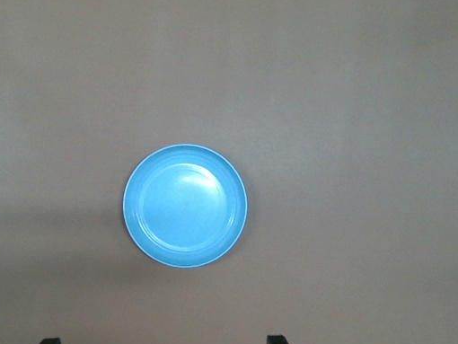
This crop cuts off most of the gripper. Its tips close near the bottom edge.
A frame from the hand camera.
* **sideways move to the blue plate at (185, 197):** 1 cm to the right
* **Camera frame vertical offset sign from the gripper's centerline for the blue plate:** up
